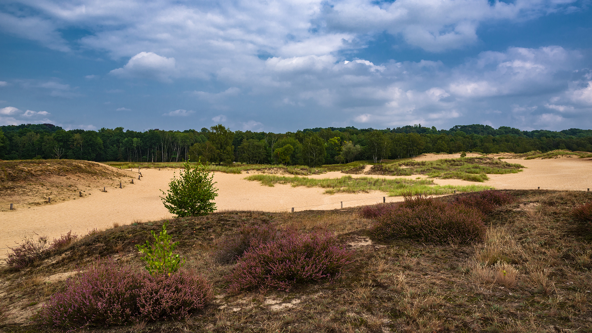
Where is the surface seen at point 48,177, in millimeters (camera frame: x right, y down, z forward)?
(-23739, 1049, 26141)

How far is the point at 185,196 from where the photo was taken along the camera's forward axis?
11.9m

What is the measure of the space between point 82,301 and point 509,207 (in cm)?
1098

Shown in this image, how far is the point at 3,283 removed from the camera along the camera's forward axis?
6.63 meters

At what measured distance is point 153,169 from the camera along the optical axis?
43344mm

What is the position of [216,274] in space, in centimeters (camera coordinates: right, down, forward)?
(-157, 213, 537)

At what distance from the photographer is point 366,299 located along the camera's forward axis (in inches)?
145

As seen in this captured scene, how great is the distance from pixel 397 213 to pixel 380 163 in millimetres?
63939

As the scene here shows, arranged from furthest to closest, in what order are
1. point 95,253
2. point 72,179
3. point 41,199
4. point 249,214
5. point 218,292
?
point 72,179, point 41,199, point 249,214, point 95,253, point 218,292

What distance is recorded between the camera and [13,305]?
4.97 meters

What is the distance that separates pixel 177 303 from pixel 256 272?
4.10 feet

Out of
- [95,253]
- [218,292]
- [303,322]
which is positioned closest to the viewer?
[303,322]

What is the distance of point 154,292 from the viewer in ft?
12.3

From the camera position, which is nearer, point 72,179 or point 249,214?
point 249,214

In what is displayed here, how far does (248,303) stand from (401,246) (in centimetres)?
374

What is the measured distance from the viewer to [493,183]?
2892 centimetres

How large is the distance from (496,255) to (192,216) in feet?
32.7

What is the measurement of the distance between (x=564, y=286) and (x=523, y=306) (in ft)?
3.28

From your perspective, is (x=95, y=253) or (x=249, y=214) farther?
(x=249, y=214)

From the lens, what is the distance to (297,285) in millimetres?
4418

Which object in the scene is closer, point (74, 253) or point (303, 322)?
point (303, 322)

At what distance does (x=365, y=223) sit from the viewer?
9.23 meters

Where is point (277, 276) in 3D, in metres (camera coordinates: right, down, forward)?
(-0.30, 1.78, 4.41)
